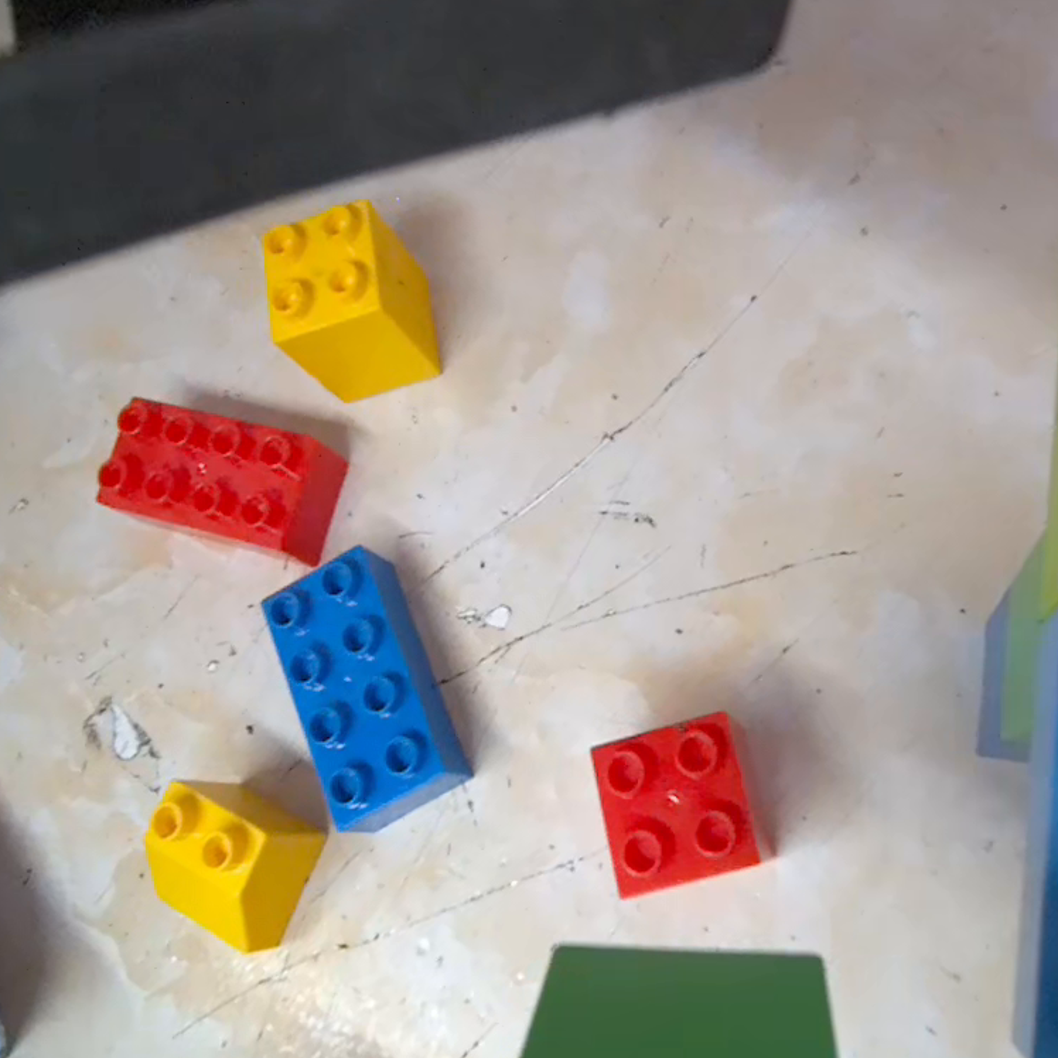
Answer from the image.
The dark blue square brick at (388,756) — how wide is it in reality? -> 3.6 centimetres
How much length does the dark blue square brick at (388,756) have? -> 6.4 centimetres
